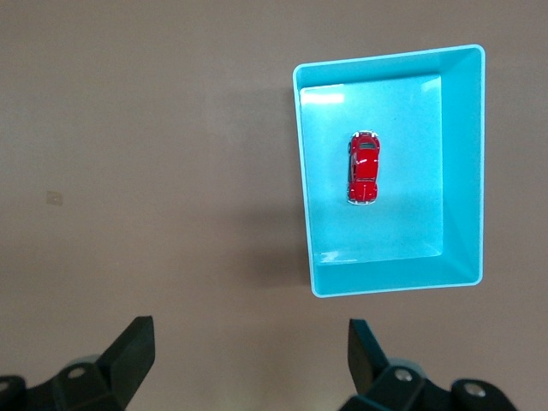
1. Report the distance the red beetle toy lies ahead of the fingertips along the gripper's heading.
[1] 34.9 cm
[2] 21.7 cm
1
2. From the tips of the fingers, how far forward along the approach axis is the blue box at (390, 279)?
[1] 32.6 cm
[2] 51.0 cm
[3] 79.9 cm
1
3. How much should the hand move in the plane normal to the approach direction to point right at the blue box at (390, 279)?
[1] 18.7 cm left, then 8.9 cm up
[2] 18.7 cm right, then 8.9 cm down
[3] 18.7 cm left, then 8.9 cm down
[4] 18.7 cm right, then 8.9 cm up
2
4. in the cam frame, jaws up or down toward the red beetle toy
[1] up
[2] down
1
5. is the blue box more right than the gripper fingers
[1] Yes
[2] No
1
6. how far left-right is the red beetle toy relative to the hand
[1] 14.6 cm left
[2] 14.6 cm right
2
